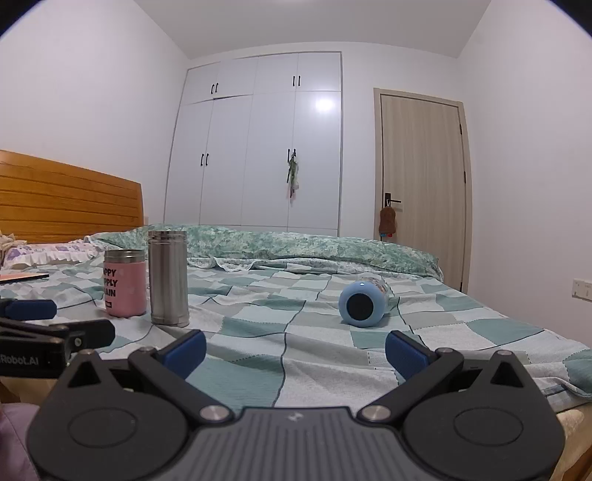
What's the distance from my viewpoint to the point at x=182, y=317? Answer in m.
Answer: Approx. 0.391 m.
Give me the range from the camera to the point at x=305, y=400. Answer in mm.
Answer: Approx. 203 mm.
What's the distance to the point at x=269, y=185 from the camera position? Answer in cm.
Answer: Approx. 234.5 cm.
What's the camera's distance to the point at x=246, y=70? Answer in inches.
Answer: Approx. 90.1 in.
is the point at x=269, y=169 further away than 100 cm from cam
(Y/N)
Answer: Y.
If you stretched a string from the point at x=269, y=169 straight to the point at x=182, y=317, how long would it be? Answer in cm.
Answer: Approx. 216.2 cm.
